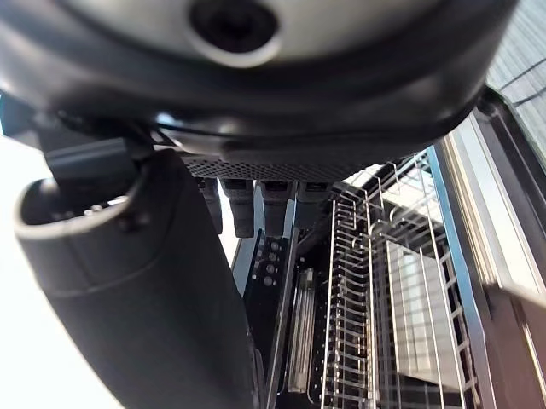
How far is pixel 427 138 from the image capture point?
6.1 centimetres

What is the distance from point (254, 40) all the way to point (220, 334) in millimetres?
69

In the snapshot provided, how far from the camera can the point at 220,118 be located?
53 millimetres

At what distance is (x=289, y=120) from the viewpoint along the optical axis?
55 millimetres

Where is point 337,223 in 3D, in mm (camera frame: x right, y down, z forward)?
(151, 25, 590)

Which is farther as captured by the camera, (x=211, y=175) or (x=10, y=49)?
(x=211, y=175)

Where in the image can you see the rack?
(375, 290)

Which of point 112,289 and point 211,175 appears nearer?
point 112,289

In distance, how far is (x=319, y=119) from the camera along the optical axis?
0.055 metres

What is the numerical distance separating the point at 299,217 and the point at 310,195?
0.027 m

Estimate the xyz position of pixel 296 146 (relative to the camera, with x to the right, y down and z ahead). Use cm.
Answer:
(0.6, -1.6, 6.3)

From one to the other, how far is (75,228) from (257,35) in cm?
4.5

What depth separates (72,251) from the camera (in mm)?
46

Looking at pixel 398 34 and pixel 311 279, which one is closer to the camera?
pixel 398 34

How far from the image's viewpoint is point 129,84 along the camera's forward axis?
4.6 cm

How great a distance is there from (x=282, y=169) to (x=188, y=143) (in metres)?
0.037

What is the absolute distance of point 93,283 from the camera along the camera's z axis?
0.049m

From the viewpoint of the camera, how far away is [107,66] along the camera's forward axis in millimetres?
43
